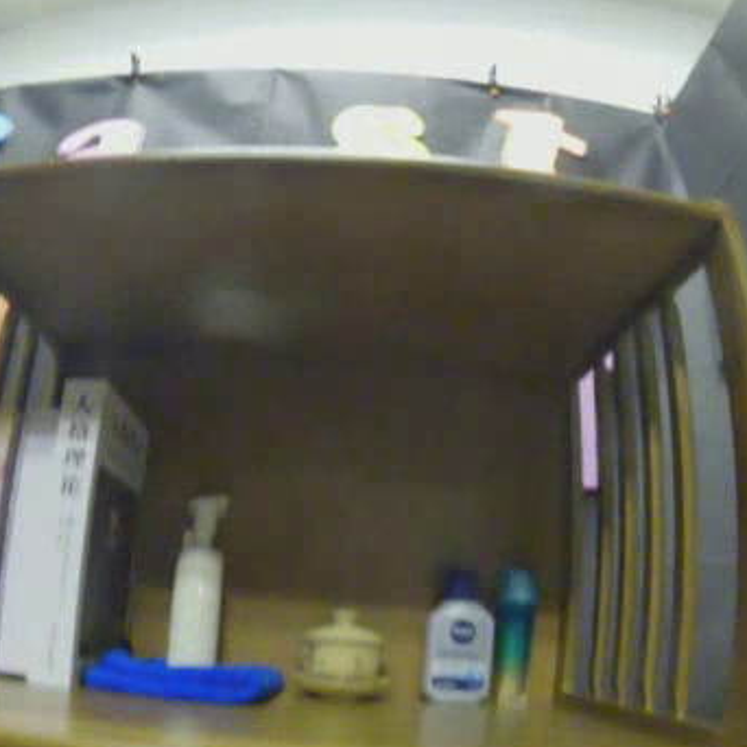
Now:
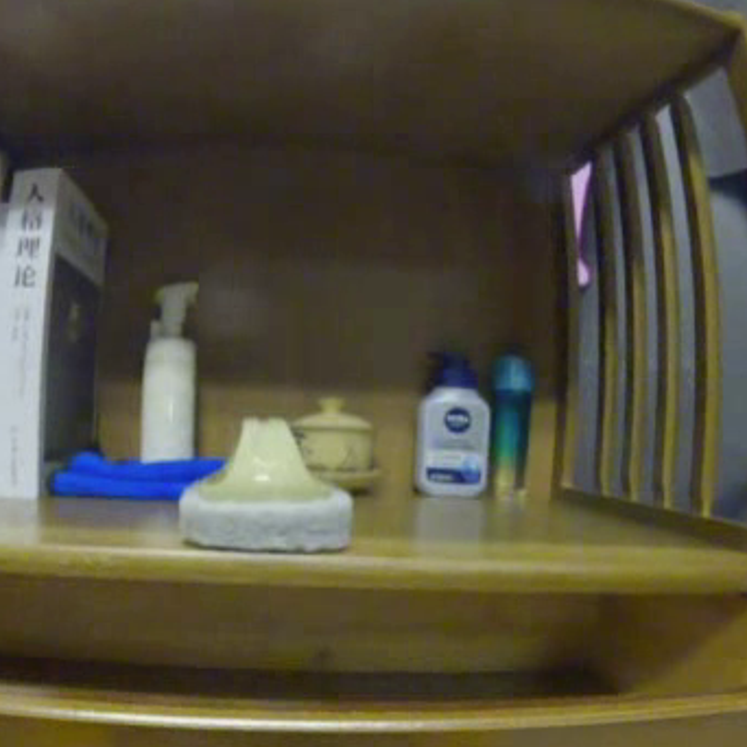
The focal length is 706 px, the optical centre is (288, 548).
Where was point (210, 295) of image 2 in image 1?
[241, 506]
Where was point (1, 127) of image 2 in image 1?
[56, 325]
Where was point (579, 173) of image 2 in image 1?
[585, 379]
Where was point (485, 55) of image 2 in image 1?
[489, 276]
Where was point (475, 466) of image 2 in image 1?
[478, 674]
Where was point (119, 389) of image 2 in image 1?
[151, 593]
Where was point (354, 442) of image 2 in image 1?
[363, 654]
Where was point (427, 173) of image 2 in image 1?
[444, 386]
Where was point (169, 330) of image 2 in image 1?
[200, 541]
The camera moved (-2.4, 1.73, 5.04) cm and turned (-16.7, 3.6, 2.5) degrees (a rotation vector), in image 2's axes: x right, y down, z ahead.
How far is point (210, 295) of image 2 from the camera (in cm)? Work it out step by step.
Same point in image 1: (241, 506)
Lens distortion: too large to triangulate
Estimated depth ≈ 58.7 cm
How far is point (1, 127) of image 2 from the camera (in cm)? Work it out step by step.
Same point in image 1: (56, 325)
Lens distortion: too large to triangulate
Estimated depth ≈ 46.6 cm
